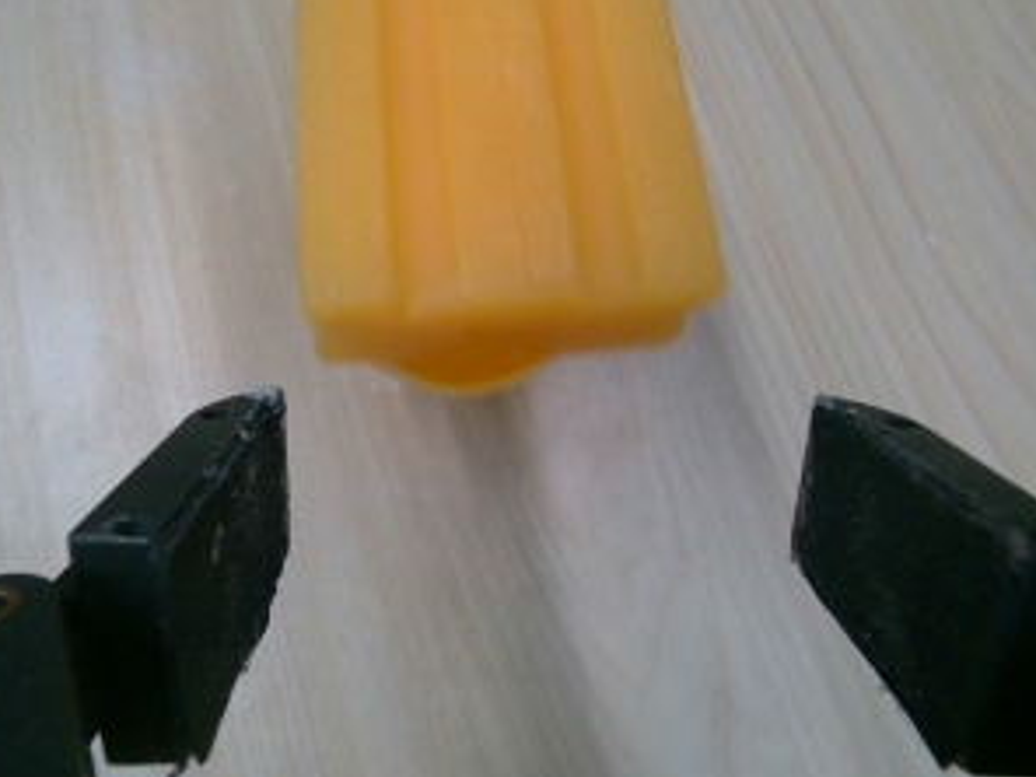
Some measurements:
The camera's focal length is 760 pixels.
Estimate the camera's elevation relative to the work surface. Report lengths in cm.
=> 20.1 cm
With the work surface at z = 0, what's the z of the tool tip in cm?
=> 9.2 cm
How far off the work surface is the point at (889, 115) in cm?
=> 0.0 cm
